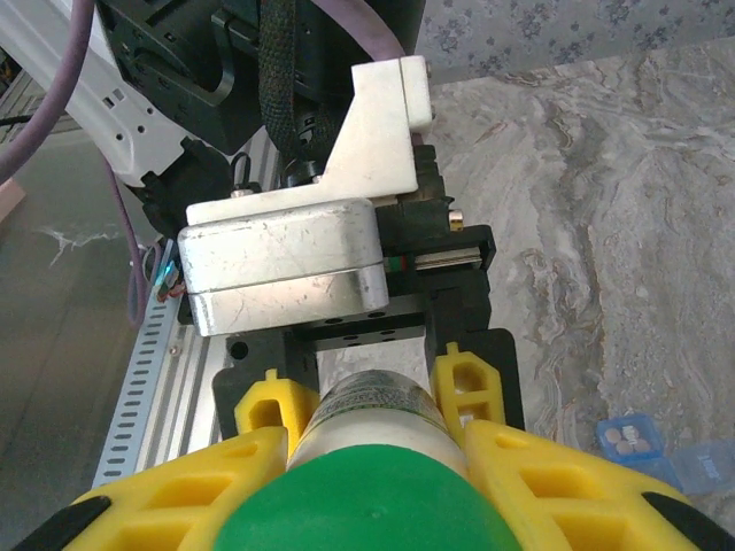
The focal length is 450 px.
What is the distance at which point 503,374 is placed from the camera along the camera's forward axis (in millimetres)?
143

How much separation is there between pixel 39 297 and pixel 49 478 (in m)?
0.238

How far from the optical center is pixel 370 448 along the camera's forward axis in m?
0.071

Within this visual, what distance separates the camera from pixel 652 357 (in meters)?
0.377

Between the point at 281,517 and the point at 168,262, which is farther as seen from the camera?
the point at 168,262

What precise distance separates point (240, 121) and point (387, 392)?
0.498 ft

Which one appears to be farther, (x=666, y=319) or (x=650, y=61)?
(x=650, y=61)

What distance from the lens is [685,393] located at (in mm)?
357

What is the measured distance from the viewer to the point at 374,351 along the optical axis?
42.7cm

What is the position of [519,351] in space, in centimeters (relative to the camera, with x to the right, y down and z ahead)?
(13.5, 6.8, 40.1)

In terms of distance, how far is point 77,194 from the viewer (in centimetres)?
65.3

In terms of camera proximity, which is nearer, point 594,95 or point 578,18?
point 594,95

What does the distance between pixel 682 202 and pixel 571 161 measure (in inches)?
4.69

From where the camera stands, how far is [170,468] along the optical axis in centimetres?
7.2

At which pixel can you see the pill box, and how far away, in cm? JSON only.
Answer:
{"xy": [660, 450], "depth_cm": 32.1}

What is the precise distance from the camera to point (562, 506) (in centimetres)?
6.0

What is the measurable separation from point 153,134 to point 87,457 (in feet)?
1.025

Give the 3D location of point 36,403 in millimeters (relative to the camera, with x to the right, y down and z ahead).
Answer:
(-355, 136, 473)
